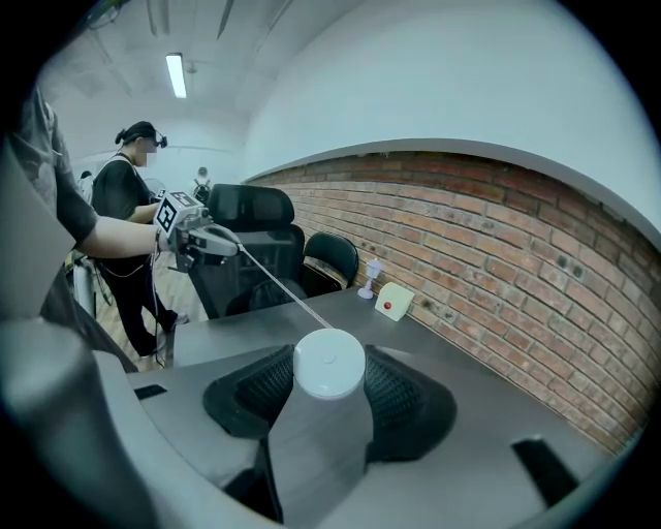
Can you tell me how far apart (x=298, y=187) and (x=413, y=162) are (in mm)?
978

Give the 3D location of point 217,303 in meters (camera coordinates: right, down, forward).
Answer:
(-0.408, 0.131, 0.479)

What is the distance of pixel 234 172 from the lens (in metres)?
2.694

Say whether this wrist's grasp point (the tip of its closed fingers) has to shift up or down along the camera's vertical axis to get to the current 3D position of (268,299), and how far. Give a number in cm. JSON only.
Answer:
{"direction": "down", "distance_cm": 6.9}

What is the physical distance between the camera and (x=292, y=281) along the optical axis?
662 mm

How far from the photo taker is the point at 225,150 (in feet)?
7.850

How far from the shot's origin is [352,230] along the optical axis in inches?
33.40

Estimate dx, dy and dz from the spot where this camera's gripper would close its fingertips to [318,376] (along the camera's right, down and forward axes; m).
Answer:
(-0.001, 0.017, -0.019)

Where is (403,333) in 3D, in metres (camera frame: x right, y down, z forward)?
(0.268, 0.248, 0.525)

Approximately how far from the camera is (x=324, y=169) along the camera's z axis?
980 millimetres

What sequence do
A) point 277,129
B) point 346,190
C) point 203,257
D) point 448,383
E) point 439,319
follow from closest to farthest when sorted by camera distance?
point 203,257 → point 448,383 → point 439,319 → point 346,190 → point 277,129

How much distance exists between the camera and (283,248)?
2.209 feet

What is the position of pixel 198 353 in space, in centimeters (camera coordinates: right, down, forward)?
(-33.4, 22.0, 29.1)

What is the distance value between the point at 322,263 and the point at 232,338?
754 millimetres

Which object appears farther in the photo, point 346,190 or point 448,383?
point 346,190

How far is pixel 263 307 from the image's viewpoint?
53.3 cm

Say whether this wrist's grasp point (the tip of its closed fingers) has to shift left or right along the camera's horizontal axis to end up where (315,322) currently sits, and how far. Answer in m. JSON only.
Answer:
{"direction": "left", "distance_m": 0.046}

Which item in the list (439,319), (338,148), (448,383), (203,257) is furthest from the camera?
(338,148)

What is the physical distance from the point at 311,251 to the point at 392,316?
0.665 meters

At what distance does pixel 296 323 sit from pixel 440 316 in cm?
54.8

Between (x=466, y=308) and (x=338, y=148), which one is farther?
(x=338, y=148)

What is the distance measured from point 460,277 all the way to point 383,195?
48.4 cm

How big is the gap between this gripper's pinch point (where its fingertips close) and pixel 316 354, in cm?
1.2

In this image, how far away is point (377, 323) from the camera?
21.78 inches

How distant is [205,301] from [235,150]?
143.55 inches

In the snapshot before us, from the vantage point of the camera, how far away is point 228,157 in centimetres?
249.4
